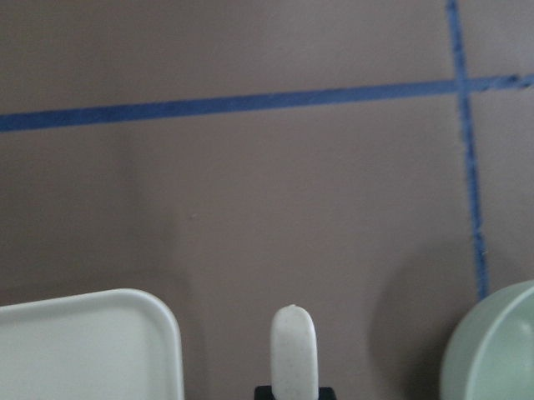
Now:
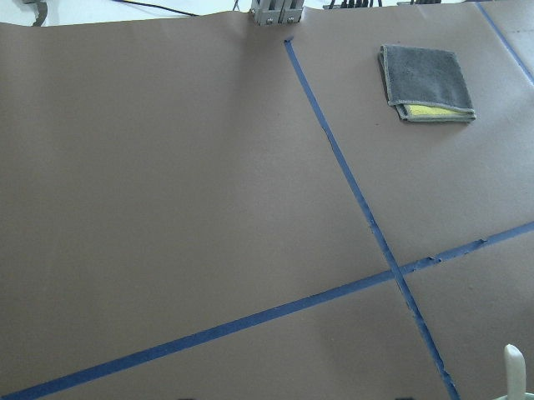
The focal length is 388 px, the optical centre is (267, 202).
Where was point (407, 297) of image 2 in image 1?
[463, 124]
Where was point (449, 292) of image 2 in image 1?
[524, 132]
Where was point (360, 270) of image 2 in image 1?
[407, 69]
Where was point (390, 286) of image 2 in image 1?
[443, 101]
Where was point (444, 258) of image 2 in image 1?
[532, 83]
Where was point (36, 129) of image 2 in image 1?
out of view
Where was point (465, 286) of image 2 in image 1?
out of view
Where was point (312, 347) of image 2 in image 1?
[310, 156]
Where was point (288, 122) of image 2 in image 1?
out of view
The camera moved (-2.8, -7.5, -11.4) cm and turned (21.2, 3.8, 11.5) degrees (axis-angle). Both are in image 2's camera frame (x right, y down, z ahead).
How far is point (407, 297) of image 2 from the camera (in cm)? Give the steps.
In image 1: (463, 124)
Lens distortion: small
With the camera's turn undone = (463, 124) rotated by (-21.2, -3.8, -11.5) degrees = (424, 235)
Disparity in y = 235 - 297 = -62 px
Pixels from centre = 235 - 202 = 33 px
Depth = (focal length × move down - pixels from centre × move ahead) / disparity = (388 × (-7.5) - 33 × (-11.4)) / (-62) = (-2910 - (-376.2)) / (-62) = -2533.8 / (-62) = 40.9 cm
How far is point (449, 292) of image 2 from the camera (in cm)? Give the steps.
In image 1: (524, 132)
Lens distortion: small
With the camera's turn undone = (524, 132) rotated by (-21.2, -3.8, -11.5) degrees = (480, 231)
Disparity in y = 231 - 292 = -61 px
Pixels from centre = 231 - 202 = 29 px
Depth = (focal length × move down - pixels from centre × move ahead) / disparity = (388 × (-7.5) - 29 × (-11.4)) / (-61) = (-2910 - (-330.6)) / (-61) = -2579.4 / (-61) = 42.3 cm
